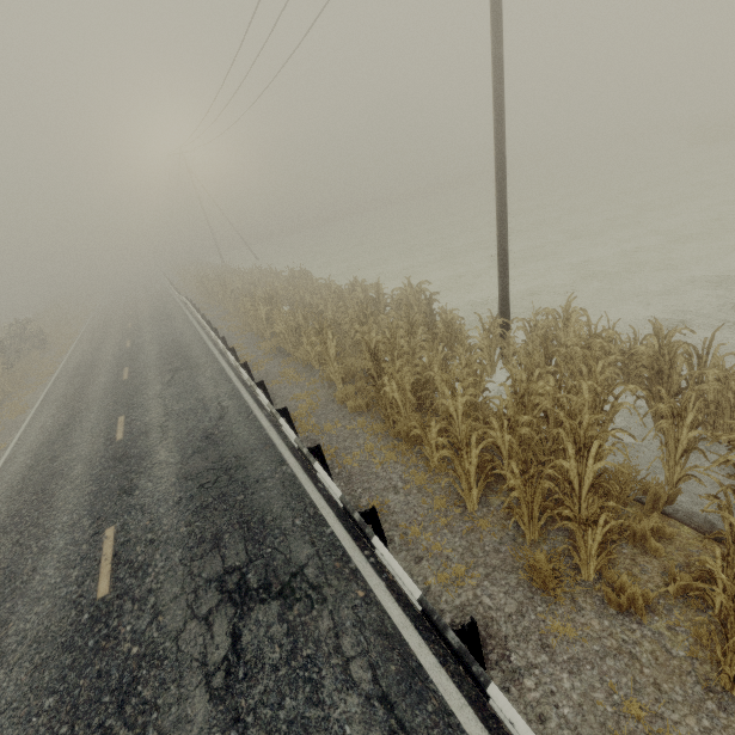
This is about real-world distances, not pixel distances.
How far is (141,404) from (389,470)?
972 centimetres

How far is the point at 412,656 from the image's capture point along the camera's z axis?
440cm

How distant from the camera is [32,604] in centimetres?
631

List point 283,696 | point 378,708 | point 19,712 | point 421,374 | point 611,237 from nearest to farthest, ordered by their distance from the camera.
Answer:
point 378,708 < point 283,696 < point 19,712 < point 421,374 < point 611,237

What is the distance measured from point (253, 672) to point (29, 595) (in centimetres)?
483

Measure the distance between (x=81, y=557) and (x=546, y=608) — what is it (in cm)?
782

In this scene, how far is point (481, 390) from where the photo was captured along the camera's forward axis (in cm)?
855

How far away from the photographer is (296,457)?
27.6 feet

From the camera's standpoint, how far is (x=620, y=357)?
22.6 feet

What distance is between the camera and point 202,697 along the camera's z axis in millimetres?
4446

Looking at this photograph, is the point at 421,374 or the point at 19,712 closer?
the point at 19,712

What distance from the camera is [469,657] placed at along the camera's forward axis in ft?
11.6

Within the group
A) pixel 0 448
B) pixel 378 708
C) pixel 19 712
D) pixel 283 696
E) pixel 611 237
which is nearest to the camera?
pixel 378 708

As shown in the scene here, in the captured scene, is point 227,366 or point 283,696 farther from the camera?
point 227,366

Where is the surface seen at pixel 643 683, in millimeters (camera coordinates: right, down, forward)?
(2770, 3169, 3857)

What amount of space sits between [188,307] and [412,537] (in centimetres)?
2674

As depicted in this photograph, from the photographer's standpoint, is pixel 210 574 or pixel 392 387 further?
pixel 392 387

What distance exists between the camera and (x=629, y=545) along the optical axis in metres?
5.10

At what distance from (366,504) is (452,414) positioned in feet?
7.48
